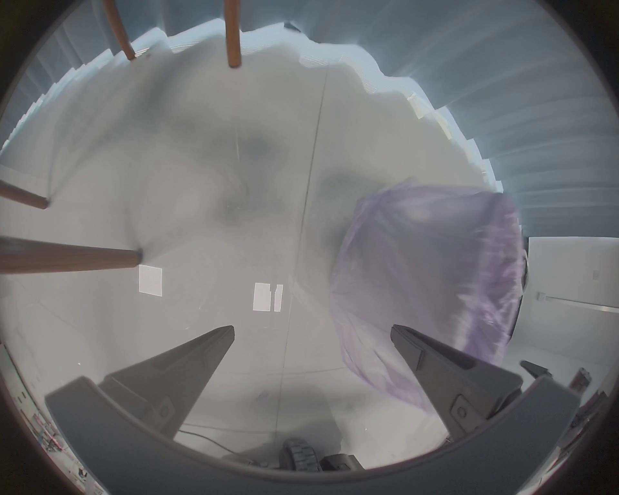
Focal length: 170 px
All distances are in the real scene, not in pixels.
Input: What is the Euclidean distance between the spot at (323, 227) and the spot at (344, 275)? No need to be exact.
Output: 10 cm.
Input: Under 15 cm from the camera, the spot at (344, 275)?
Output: No.
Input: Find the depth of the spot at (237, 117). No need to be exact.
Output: 23 cm.
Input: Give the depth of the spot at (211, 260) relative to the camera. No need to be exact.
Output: 24 cm.
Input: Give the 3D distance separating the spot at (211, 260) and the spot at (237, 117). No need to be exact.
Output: 25 cm.
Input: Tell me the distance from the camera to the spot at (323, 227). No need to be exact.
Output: 29 cm.
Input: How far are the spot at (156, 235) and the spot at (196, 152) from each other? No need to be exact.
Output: 15 cm.
